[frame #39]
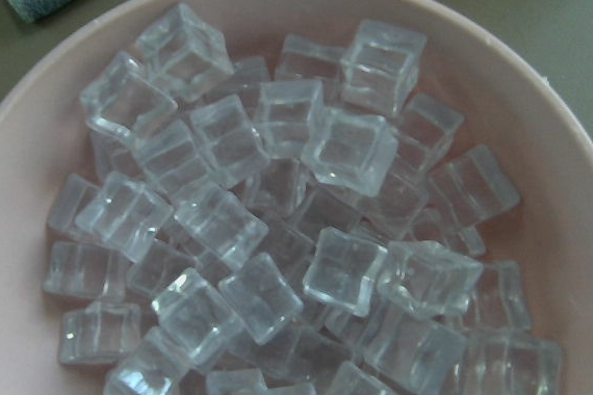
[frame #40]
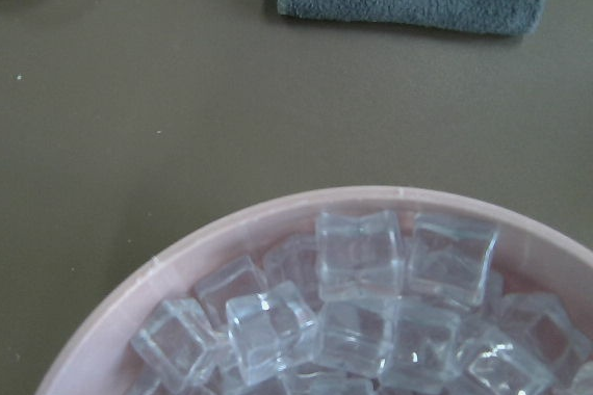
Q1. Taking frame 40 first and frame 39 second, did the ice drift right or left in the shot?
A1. Left.

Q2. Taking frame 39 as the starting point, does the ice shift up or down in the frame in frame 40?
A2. Down.

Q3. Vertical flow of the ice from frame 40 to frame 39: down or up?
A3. Up.

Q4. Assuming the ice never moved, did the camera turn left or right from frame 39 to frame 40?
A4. Left.

